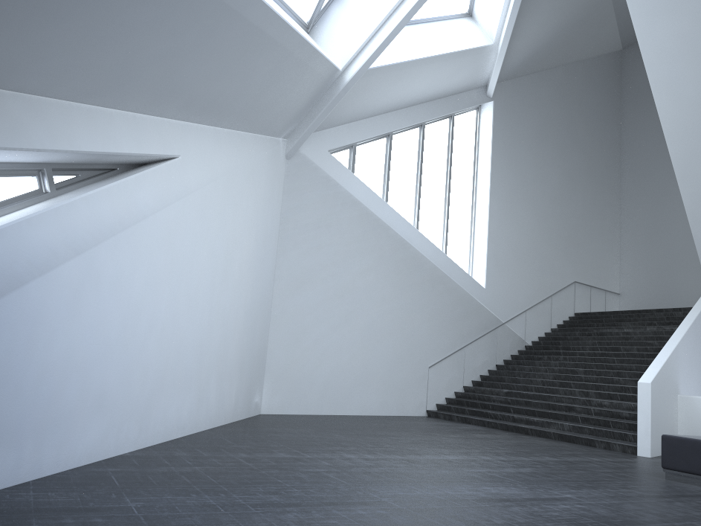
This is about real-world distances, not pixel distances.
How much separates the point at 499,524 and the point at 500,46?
1437 cm

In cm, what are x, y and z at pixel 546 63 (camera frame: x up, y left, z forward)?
(666, -653, 2188)

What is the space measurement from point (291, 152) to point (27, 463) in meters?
10.1

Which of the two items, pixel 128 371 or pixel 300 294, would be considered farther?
pixel 300 294

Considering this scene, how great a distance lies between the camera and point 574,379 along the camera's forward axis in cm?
1627

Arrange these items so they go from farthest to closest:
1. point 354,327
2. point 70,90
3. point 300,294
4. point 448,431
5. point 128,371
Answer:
point 354,327, point 300,294, point 448,431, point 128,371, point 70,90

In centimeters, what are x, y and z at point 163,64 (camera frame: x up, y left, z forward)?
(214, 201, 710)

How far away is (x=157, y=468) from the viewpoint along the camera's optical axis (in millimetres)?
6512

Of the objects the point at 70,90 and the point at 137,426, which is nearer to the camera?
the point at 70,90

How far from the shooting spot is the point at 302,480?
644 centimetres

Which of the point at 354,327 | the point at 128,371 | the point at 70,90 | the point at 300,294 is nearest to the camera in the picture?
the point at 70,90

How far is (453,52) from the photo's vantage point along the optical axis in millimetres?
16157

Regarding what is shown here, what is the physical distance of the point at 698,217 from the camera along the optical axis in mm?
14738

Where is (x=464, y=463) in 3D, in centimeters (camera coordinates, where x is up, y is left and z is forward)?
(-262, -149, 866)

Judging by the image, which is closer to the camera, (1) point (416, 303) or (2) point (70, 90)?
(2) point (70, 90)

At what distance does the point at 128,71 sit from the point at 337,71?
23.0ft

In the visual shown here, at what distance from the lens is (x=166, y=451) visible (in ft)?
25.0

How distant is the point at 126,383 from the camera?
23.6ft

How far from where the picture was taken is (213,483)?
594 centimetres

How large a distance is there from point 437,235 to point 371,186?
9.45 ft

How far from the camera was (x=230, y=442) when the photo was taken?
8.92 meters

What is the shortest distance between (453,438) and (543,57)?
14.1 metres

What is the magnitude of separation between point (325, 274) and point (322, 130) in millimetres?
3405
